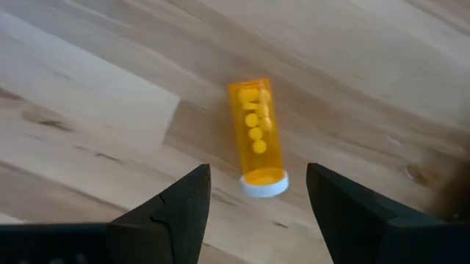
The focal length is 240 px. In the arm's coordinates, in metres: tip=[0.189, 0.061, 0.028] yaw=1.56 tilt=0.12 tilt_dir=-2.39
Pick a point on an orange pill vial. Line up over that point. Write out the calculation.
Orange pill vial: at (265, 178)
Going straight down, the gripper lands at: (262, 148)
Gap right in the picture ≈ 0.002 m
Gap up in the picture ≈ -0.016 m
Picture right, in the arm's axes = (cos(yaw), sin(yaw)) = (cos(1.56), sin(1.56)) = (0.011, 1.000)
Picture up, in the arm's axes = (-sin(yaw), cos(yaw)) = (-1.000, 0.011)
Move = gap right · picture right + gap up · picture up = 0.002 · (0.011, 1.000) + (-0.016) · (-1.000, 0.011) = (0.016, 0.002) m
New position = tip + move = (0.189, 0.061) + (0.016, 0.002) = (0.205, 0.063) m
Length of the move = √(0.016² + 0.002²) = 0.016 m
Already lined up (within 0.02 m)? 0.016 < 0.02, so yes
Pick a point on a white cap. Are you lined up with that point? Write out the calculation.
White cap: at (257, 191)
Going straight down, the gripper lands at: (262, 148)
Gap right in the picture ≈ -0.003 m
Gap up in the picture ≈ -0.022 m
Picture right, in the arm's axes = (cos(yaw), sin(yaw)) = (cos(1.56), sin(1.56)) = (0.011, 1.000)
Picture up, in the arm's axes = (-sin(yaw), cos(yaw)) = (-1.000, 0.011)
Move = gap right · picture right + gap up · picture up = -0.003 · (0.011, 1.000) + (-0.022) · (-1.000, 0.011) = (0.022, -0.003) m
New position = tip + move = (0.189, 0.061) + (0.022, -0.003) = (0.211, 0.058) m
Length of the move = √(0.022² + (-0.003)²) = 0.022 m
Lined up (within 0.02 m)? 0.022 ≥ 0.02, so no
